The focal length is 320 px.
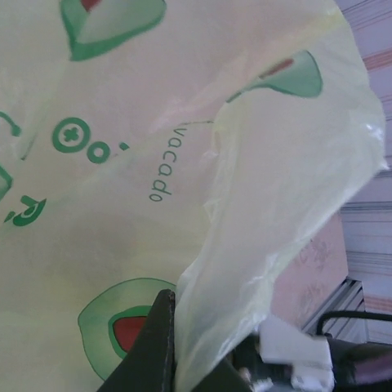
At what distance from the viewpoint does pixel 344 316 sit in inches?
26.67

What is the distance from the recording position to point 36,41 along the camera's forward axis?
24.6 cm

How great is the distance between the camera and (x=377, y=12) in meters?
0.633

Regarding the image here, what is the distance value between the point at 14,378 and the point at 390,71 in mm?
757

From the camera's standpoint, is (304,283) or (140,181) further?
(304,283)

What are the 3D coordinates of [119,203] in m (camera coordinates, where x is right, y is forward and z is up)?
(-0.072, 0.295, -0.006)

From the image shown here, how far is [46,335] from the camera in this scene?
0.239m

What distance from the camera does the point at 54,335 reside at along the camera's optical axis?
24.2cm

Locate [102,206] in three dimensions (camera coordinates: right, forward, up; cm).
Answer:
(-8.5, 28.4, -1.0)

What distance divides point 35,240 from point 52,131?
9.2 cm

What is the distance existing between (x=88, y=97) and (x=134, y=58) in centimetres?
6.3

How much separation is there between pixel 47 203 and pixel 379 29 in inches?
27.31

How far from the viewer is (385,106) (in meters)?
0.659

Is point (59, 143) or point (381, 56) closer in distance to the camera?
point (59, 143)

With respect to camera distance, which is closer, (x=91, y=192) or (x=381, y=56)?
(x=91, y=192)

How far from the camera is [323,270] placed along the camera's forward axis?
0.622 meters

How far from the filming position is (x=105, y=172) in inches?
11.42

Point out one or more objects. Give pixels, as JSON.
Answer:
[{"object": "film", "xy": [76, 188]}]
